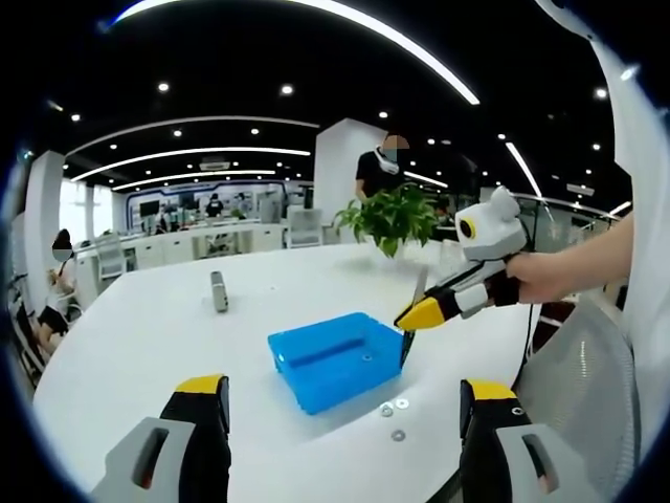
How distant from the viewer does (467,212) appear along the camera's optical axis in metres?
0.219

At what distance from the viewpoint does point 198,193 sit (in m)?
4.257

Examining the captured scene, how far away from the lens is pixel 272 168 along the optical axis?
489.3cm

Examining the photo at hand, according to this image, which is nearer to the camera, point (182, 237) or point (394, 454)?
point (394, 454)

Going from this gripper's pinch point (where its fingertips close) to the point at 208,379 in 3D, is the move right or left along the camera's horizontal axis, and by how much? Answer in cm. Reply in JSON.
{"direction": "left", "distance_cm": 7.2}

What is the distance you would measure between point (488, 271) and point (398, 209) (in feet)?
1.825

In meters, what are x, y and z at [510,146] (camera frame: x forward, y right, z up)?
(2.592, 2.829, 2.223)

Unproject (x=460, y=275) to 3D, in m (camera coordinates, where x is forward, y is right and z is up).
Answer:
(0.244, 0.135, -0.002)

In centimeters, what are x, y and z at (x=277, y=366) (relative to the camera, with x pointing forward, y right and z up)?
(28.0, -9.8, -12.9)

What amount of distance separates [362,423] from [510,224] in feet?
0.907

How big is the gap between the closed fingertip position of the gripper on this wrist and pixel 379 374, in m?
0.170

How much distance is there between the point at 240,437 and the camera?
0.555 ft

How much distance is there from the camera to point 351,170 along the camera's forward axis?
3.042 m

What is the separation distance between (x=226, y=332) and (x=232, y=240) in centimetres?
425.6

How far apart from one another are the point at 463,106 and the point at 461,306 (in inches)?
131.49

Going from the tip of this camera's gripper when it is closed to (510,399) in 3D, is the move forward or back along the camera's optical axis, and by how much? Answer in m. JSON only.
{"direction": "back", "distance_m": 0.051}

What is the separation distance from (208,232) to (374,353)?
9.812ft

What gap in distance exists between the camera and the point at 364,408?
0.763ft

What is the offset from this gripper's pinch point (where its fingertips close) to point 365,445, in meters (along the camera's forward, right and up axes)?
(0.063, 0.015, -0.120)

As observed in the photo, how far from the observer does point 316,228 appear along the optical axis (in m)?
3.119

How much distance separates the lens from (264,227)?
2.617 m

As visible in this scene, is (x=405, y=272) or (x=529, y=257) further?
(x=405, y=272)

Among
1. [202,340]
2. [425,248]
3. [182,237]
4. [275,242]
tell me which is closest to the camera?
[202,340]

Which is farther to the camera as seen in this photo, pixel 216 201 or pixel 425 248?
pixel 216 201

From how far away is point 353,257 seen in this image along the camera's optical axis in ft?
3.399

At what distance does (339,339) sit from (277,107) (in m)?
3.734

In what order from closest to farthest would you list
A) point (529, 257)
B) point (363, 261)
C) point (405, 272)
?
point (529, 257)
point (405, 272)
point (363, 261)
